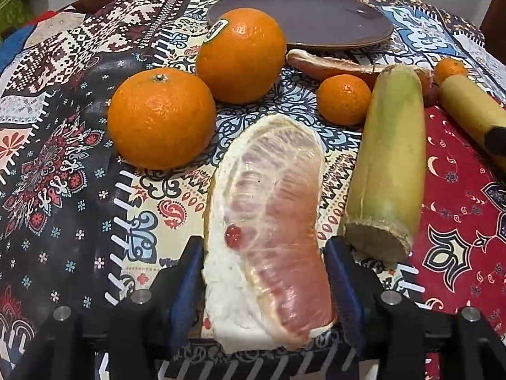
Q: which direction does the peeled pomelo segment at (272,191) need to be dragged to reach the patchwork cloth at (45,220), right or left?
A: left
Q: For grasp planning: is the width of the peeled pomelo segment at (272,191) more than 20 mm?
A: yes
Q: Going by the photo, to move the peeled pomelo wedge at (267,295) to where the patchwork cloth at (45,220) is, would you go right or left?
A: left
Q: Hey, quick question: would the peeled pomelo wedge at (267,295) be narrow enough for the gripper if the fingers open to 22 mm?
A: no
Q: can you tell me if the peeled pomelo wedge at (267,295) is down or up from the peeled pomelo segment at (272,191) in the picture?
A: down
